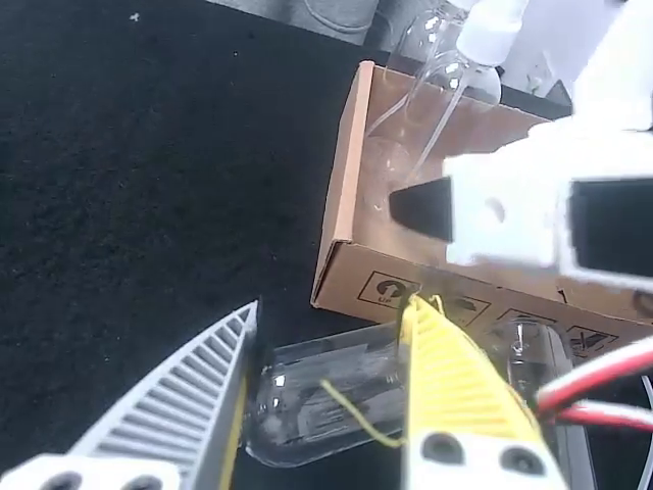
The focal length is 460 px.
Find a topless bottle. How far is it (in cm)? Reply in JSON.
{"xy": [328, 399], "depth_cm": 16.3}
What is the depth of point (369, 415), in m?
0.166
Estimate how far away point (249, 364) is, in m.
0.112
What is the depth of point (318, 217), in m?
0.269
